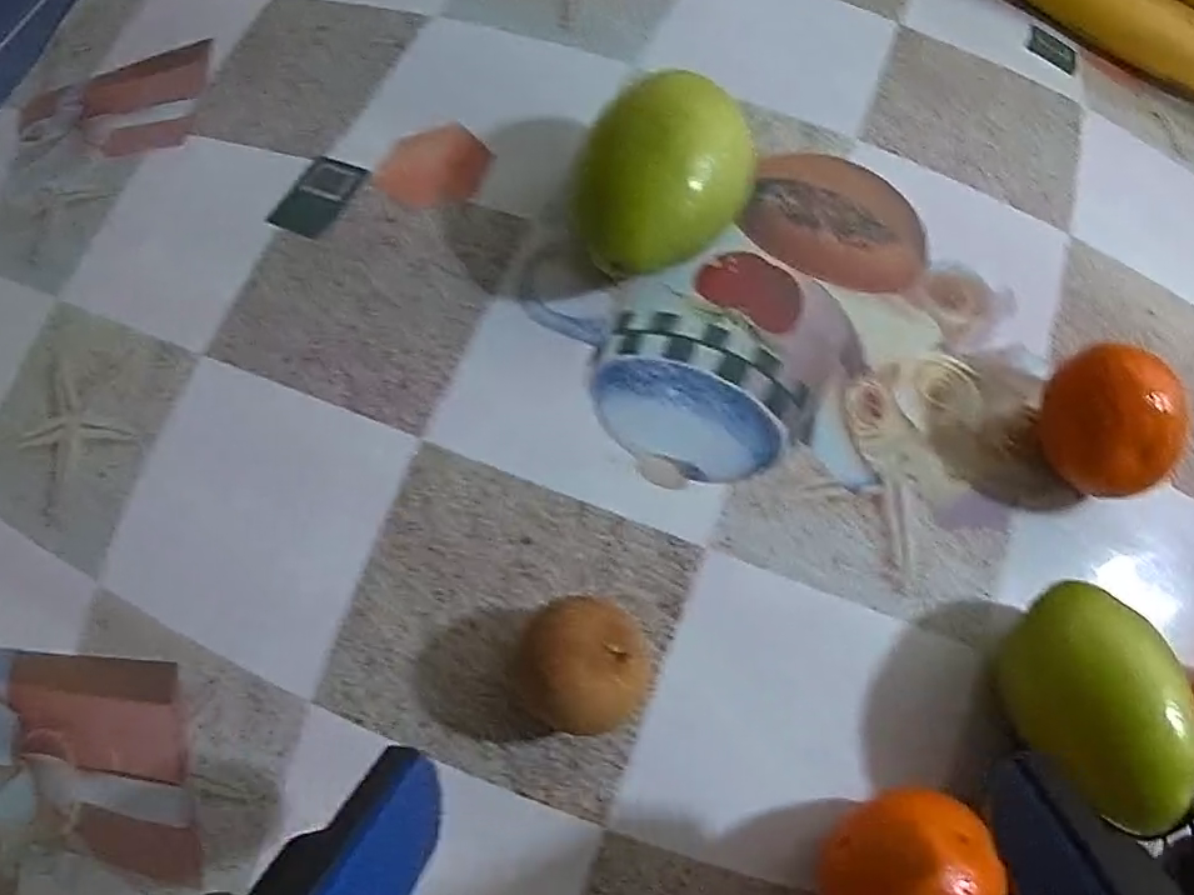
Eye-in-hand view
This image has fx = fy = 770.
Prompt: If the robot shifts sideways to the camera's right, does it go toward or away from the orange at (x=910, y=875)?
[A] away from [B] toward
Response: [B] toward

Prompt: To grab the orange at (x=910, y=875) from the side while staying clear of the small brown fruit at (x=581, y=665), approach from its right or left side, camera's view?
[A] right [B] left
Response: [A] right

